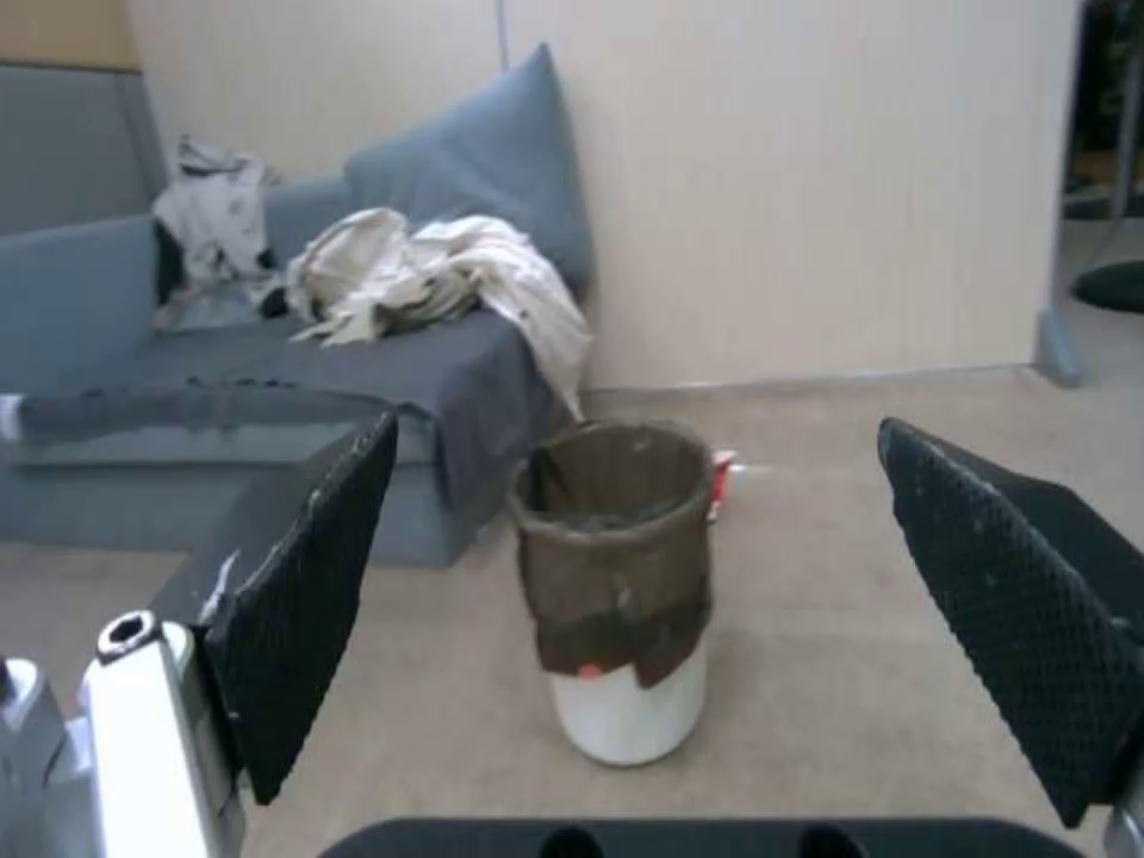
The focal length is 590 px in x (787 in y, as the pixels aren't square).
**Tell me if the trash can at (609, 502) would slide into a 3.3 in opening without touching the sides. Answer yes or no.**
no

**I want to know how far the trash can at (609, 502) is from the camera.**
about 0.799 m

